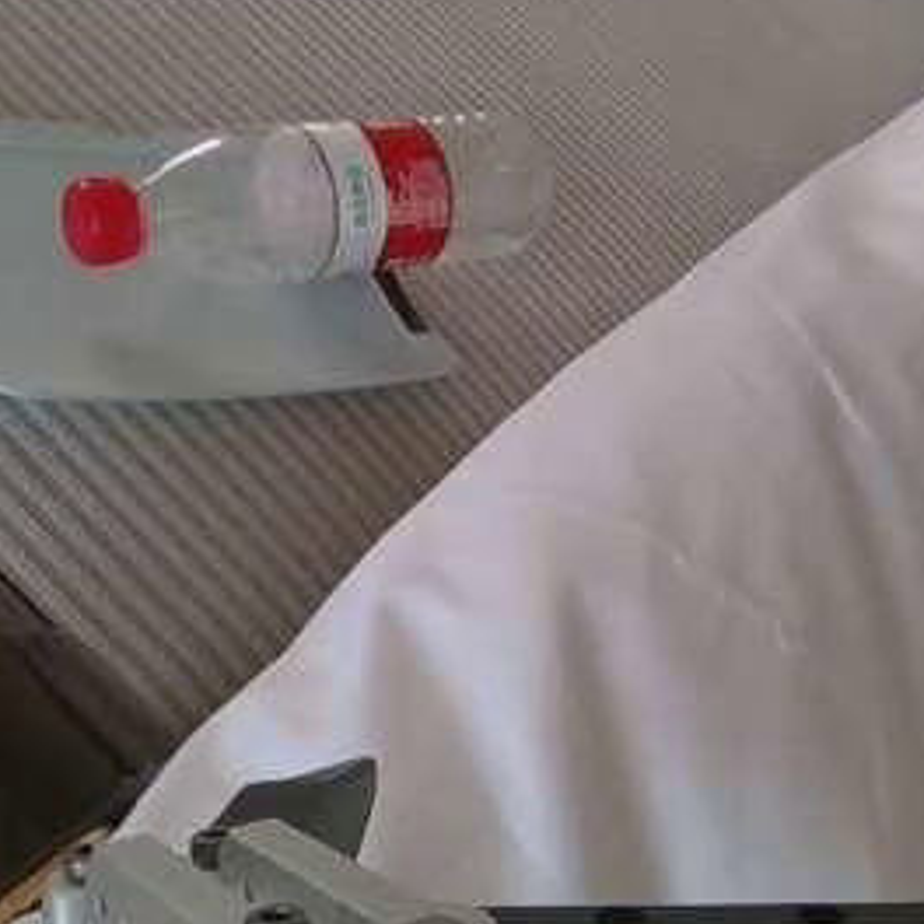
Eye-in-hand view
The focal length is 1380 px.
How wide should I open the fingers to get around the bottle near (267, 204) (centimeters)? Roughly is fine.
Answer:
Somewhere near 6 cm.
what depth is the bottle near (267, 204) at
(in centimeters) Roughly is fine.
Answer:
54 cm or so.
